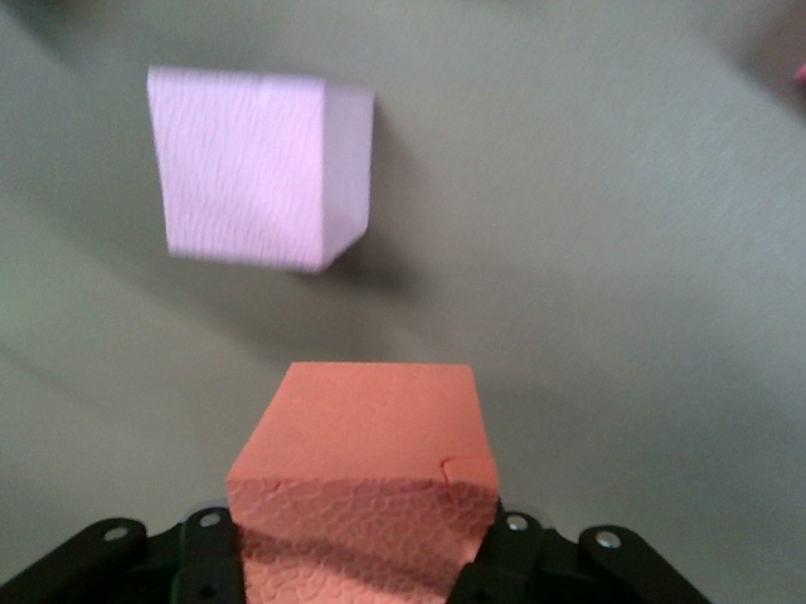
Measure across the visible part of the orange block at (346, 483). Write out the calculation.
Real span ≈ 5.9 cm
Edge pixels: (227, 483), (498, 483)
Span in the image = 498 − 227 = 271 px
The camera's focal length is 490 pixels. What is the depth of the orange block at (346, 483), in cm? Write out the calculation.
Depth = focal length × real span ÷ span in the image = 490 × 5.9 ÷ 271 = 10.7 cm
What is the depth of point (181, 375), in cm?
27.8
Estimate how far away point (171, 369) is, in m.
0.278
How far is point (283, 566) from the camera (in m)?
0.110
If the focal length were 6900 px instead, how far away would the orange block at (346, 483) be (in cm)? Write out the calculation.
Depth = focal length × real span ÷ span in the image = 6900 × 5.9 ÷ 271 = 150.2 cm
